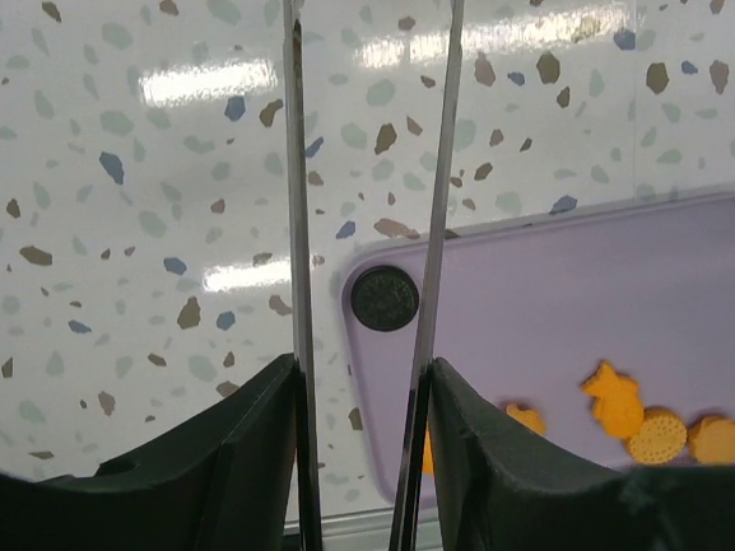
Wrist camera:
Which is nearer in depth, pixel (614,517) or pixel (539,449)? pixel (614,517)
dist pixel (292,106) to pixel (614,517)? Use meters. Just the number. 0.309
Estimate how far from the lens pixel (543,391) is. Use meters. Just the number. 0.372
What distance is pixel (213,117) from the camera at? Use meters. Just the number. 0.317
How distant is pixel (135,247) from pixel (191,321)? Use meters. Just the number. 0.063
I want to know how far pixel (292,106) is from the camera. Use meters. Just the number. 0.311
